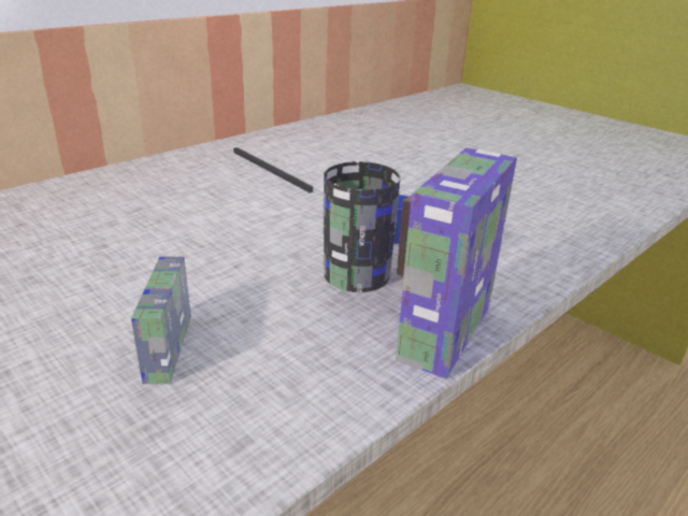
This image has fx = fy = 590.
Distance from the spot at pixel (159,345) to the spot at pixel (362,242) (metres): 0.276
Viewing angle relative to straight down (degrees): 61
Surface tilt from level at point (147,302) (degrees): 0
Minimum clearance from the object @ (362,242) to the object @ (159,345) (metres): 0.183
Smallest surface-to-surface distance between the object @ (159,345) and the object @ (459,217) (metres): 0.238
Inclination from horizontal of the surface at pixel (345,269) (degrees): 88
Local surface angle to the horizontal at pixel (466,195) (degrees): 0
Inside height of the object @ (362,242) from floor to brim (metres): 0.139
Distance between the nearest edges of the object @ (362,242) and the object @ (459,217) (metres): 0.074
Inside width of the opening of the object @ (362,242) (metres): 0.094
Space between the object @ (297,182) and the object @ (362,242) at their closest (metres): 0.241
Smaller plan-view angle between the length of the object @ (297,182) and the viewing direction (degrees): 41
